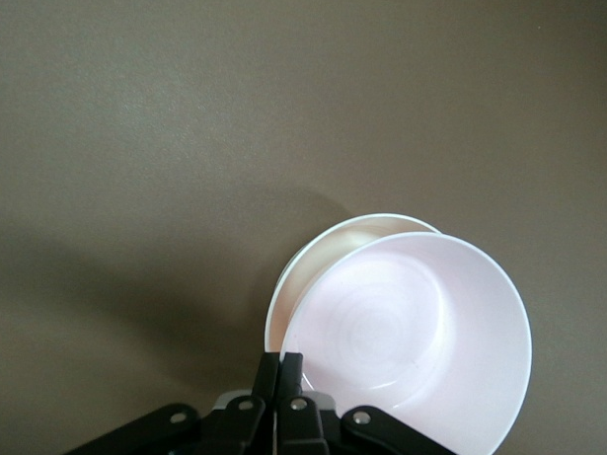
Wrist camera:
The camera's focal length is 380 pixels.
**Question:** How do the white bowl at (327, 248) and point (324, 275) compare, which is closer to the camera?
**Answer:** point (324, 275)

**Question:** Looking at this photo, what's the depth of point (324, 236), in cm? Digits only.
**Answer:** 21.2

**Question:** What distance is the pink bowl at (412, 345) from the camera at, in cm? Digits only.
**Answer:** 21.2

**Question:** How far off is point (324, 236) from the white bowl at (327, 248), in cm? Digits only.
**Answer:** 0.7

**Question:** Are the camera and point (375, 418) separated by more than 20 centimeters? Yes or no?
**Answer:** no

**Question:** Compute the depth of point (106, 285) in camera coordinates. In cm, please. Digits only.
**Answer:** 19.8

